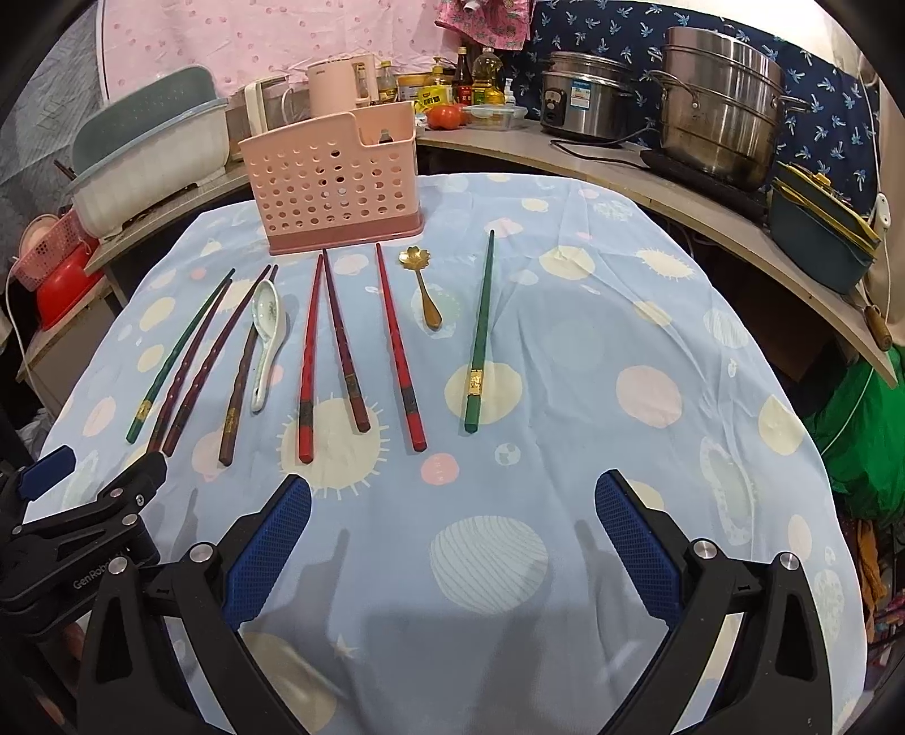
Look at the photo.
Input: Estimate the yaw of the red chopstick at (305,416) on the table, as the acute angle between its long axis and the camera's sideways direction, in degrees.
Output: 78°
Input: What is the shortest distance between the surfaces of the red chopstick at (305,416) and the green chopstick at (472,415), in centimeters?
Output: 8.5 centimeters
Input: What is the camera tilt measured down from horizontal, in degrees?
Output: 46°
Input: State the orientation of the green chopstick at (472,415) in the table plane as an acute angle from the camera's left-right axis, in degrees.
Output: 82°
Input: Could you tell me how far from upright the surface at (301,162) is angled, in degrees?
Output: 0°
